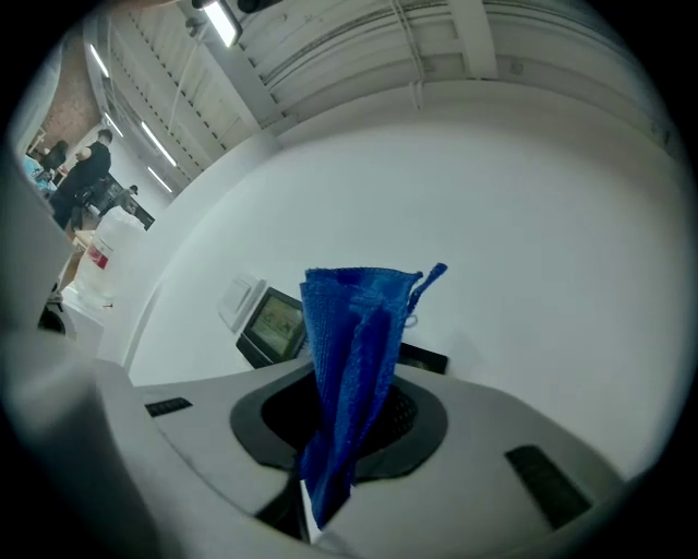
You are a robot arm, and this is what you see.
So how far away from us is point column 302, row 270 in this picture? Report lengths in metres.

Somewhere near 0.211 m.

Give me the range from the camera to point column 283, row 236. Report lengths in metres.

0.283 m.

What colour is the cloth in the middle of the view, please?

The cloth is blue.

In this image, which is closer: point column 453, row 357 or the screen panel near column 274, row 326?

That would be point column 453, row 357.

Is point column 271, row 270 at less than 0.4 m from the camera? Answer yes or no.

yes

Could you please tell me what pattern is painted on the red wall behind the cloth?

The wall behind the cloth is actually white and plain, with no painted pattern.

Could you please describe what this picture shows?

A wide, round-edged view shows a folded cloth held upright in front of a pale machine-like surface, with a plain wall behind it, a device with a screen nearby, and people in the background at the upper left.

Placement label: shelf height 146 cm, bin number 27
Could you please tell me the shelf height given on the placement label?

146 cm

